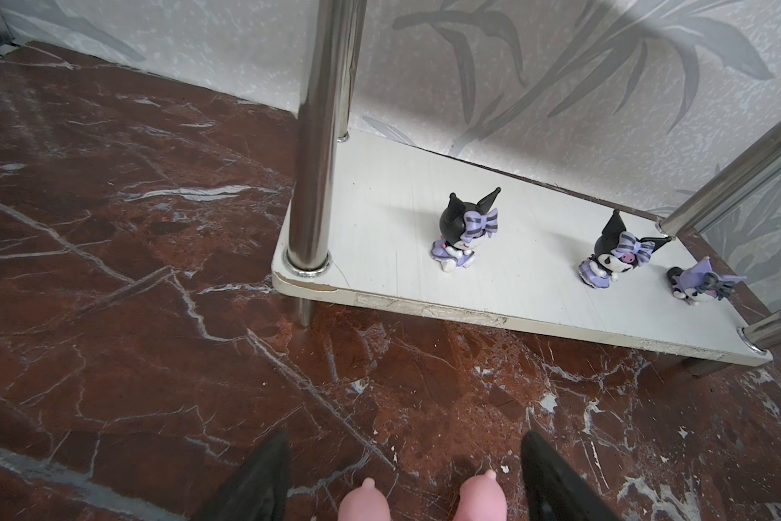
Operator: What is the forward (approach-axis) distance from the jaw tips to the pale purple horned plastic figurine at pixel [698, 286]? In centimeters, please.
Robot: Roughly 20.8 cm
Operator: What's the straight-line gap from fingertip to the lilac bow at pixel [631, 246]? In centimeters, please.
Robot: Roughly 25.1 cm
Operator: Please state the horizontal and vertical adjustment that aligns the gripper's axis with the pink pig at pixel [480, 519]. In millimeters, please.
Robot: Right: 44 mm, down: 118 mm
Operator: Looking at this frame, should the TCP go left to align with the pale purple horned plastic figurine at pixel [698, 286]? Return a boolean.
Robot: False
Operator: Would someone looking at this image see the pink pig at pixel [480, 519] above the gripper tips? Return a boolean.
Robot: False
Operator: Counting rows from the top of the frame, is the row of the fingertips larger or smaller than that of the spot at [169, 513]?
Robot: Smaller
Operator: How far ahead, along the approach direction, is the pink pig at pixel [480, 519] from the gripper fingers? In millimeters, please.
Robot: Roughly 42 mm
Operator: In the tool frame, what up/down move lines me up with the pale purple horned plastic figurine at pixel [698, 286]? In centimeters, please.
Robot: Down: 6.4 cm
